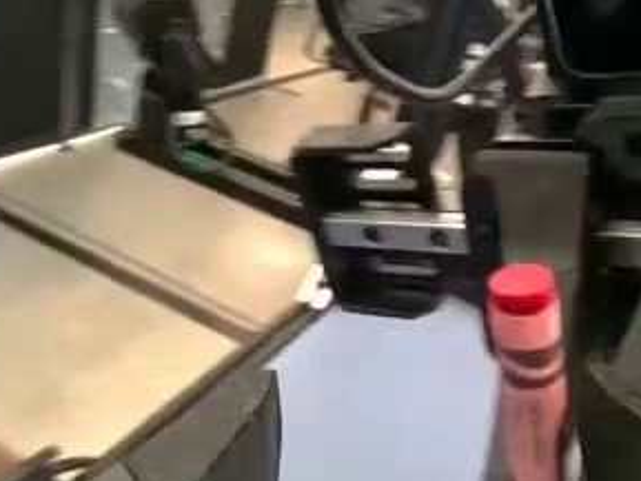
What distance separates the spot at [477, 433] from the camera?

Close to 435 millimetres.

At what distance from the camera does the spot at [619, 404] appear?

Approximately 87 millimetres.

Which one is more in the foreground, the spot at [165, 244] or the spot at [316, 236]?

The spot at [316, 236] is closest.

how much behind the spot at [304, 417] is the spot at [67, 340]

Looks like 1242 millimetres.

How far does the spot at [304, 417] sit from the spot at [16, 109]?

2182 millimetres

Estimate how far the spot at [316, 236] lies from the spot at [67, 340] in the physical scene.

Close to 1576 millimetres.

